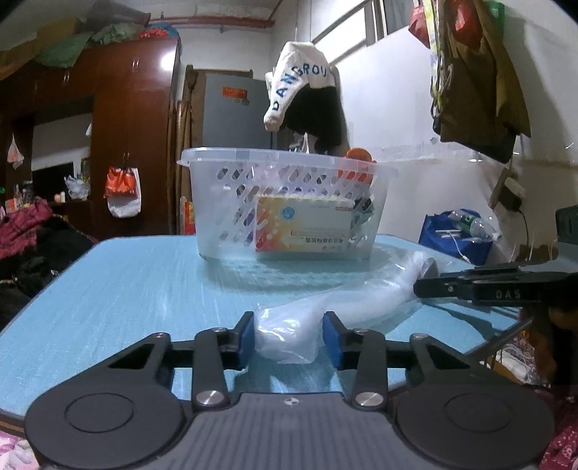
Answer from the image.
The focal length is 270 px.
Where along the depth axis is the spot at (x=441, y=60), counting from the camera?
It's 18.2in away.
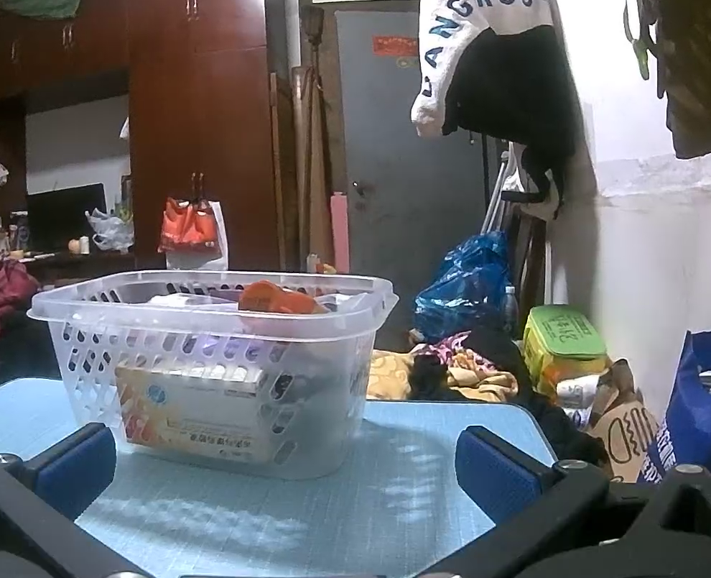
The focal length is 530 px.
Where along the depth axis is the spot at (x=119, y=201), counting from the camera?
It's 118.4in away.
